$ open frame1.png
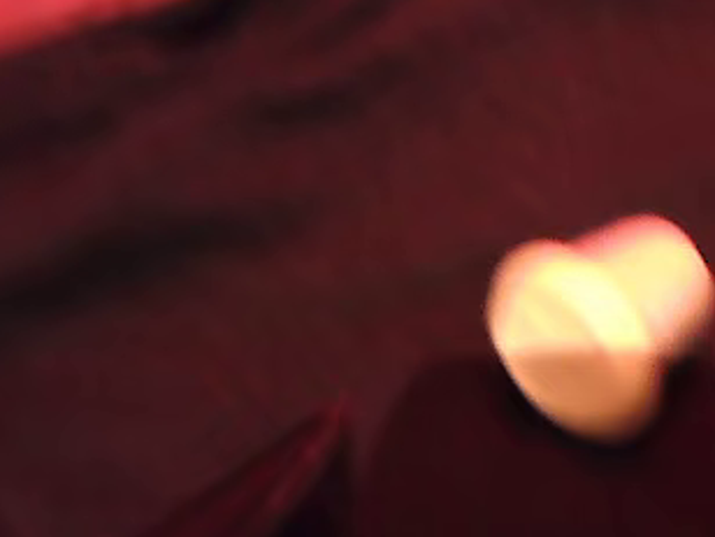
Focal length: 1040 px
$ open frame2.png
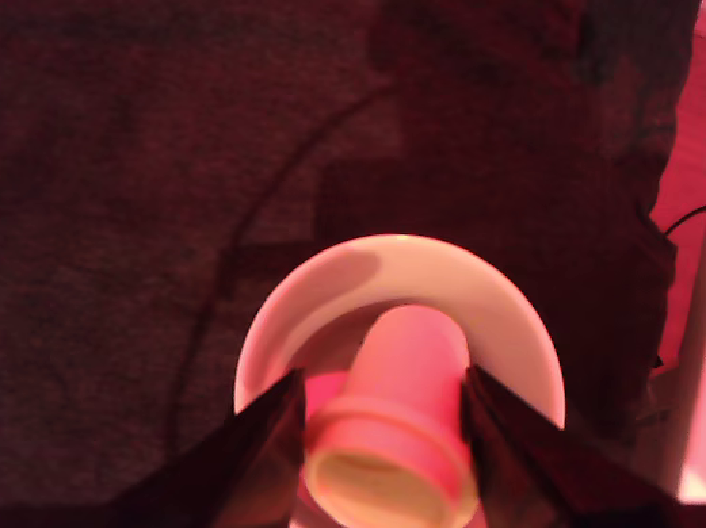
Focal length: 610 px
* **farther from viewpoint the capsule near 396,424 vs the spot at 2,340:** the spot at 2,340
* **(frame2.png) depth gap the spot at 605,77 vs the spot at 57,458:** 2 inches
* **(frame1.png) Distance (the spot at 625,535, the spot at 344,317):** 3 inches
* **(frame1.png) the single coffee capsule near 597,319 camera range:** 8 inches
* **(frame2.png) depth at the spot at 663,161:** 10 inches
